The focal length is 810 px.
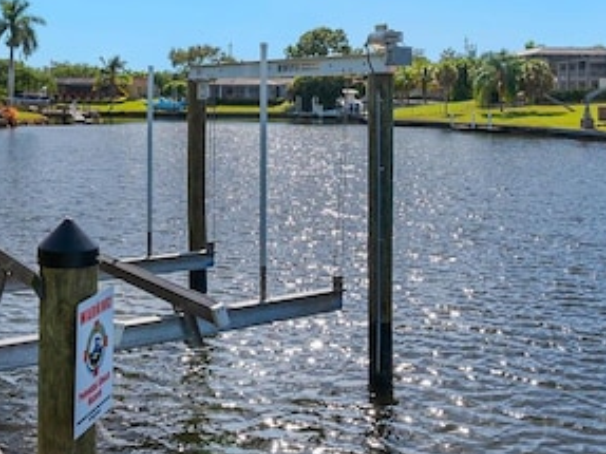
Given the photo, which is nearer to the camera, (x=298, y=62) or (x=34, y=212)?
(x=298, y=62)

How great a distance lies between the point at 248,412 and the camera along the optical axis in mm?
8823

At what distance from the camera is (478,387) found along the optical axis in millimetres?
9681

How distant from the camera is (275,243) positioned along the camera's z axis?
18574mm

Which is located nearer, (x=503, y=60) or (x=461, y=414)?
(x=461, y=414)

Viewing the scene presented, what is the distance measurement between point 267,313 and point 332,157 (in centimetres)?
3455

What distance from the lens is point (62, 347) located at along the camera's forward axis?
3.84m

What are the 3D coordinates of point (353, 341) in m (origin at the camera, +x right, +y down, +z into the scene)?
(0.67, 1.51, 11.29)

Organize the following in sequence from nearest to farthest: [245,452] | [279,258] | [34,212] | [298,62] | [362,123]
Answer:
1. [245,452]
2. [298,62]
3. [279,258]
4. [34,212]
5. [362,123]

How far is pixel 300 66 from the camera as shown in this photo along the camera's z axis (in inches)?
371

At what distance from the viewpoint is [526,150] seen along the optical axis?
145ft

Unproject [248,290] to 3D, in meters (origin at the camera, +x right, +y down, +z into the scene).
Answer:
(-0.94, 1.03, 13.83)

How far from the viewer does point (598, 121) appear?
6098 cm

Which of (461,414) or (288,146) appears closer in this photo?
(461,414)

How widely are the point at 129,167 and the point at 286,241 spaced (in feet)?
58.1

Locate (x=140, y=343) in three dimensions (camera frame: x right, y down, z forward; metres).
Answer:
(-1.46, 1.01, 7.31)

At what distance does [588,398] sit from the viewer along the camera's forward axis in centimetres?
948

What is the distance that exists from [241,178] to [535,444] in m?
26.2

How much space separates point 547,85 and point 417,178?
52.5 meters

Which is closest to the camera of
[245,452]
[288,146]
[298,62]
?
[245,452]

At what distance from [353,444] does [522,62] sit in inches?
2990

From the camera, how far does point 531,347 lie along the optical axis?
36.7 feet

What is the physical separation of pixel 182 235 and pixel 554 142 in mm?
36075
